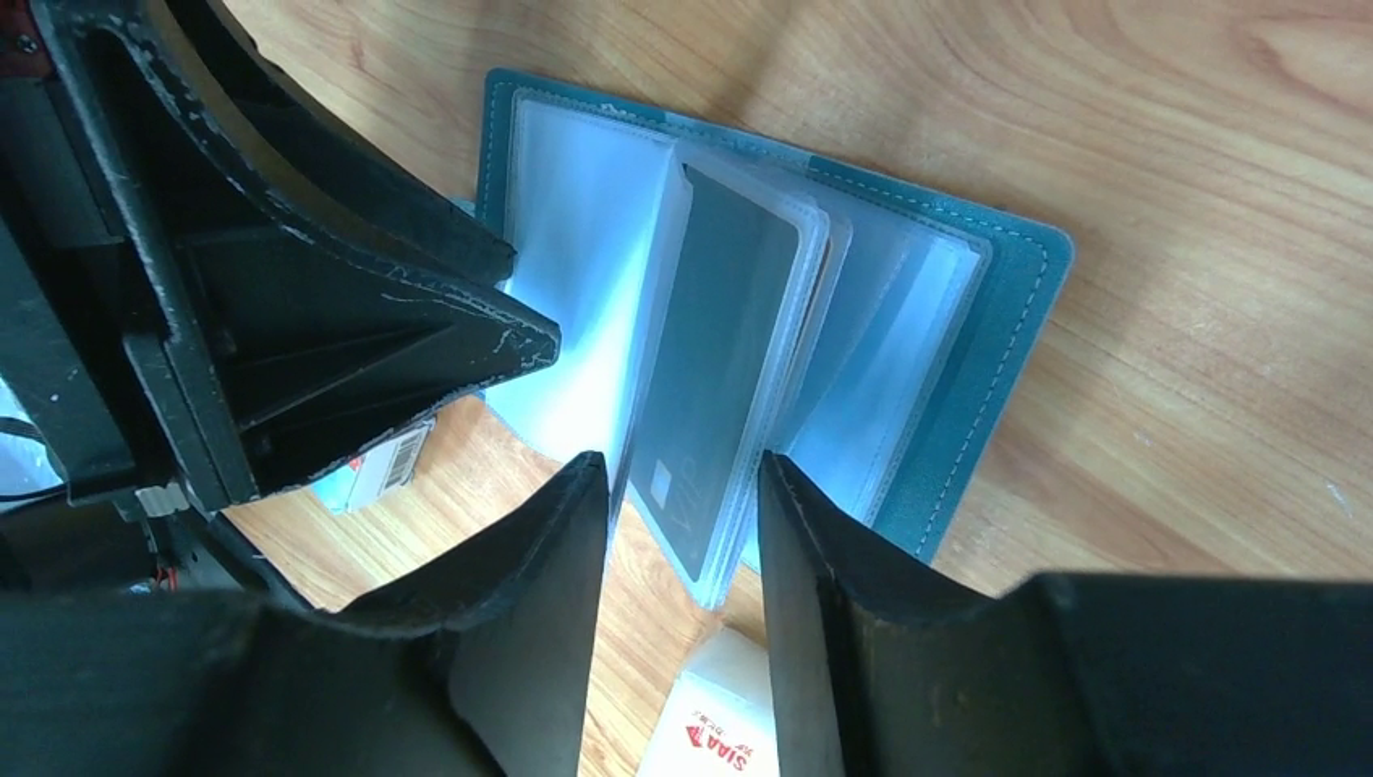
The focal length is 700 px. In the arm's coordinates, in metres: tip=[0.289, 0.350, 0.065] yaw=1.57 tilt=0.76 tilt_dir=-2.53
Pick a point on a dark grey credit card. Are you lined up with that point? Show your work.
Dark grey credit card: pixel (713, 356)
Going straight down, the gripper lands at: (671, 455)
Offset right in the image ≈ 0.010 m
Offset up in the image ≈ 0.023 m
Image right, in the arm's axes = (cos(yaw), sin(yaw)) = (cos(1.57), sin(1.57)) = (0.001, 1.000)
Image up, in the arm's axes = (-sin(yaw), cos(yaw)) = (-1.000, 0.001)
Move = offset right * image right + offset up * image up = 0.010 * (0.001, 1.000) + 0.023 * (-1.000, 0.001) = (-0.023, 0.010) m
Target = tip + move = (0.289, 0.350) + (-0.023, 0.010) = (0.266, 0.360) m
Distance to move = sqrt((-0.023)^2 + 0.010^2) = 0.025 m
Lined up (within 0.02 m)? 0.025 >= 0.02, so no
